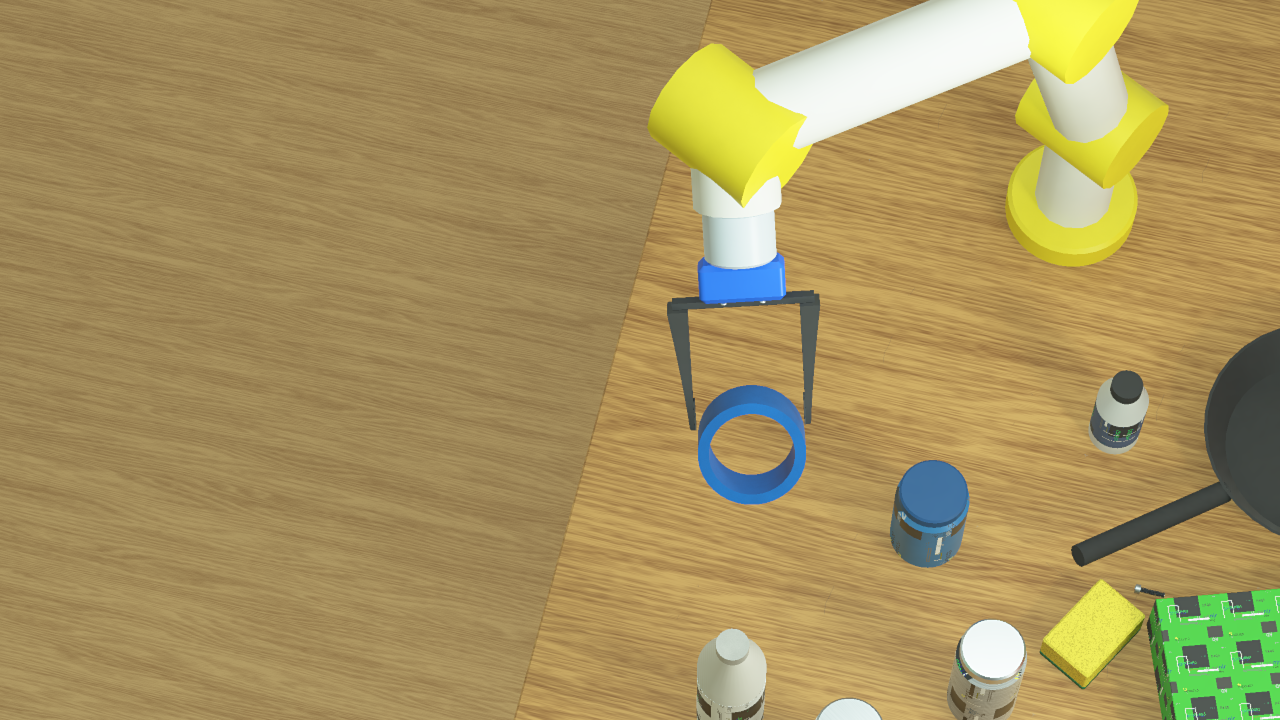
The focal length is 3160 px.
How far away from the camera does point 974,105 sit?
128.56 inches

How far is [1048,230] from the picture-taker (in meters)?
3.162

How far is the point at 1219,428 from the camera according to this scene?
3085mm

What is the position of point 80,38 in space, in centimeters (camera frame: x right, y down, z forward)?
(-71.4, -41.0, 403.1)

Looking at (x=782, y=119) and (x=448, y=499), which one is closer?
(x=782, y=119)

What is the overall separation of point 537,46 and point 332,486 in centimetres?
65.0

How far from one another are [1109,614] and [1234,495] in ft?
0.577

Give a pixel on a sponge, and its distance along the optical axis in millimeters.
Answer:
[1092, 634], 2976 millimeters

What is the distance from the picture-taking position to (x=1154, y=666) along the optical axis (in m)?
2.994

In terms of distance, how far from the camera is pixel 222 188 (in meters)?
3.935

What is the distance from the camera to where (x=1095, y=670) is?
2.965 meters

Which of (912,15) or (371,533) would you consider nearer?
(912,15)

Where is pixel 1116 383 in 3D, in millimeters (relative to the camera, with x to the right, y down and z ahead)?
(454, 22, 3007)

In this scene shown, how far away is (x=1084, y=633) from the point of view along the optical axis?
9.765 ft

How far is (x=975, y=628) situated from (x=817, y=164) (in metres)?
0.588

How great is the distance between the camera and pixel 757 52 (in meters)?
3.296
